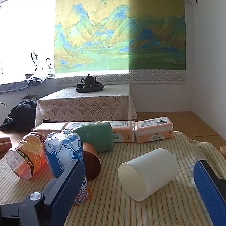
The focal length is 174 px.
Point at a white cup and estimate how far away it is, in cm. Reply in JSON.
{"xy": [148, 173], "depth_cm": 27.0}
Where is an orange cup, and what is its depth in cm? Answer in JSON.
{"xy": [91, 163], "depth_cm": 34.5}
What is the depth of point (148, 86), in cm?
186.0
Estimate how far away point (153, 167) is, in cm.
28.4
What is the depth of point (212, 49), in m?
1.326
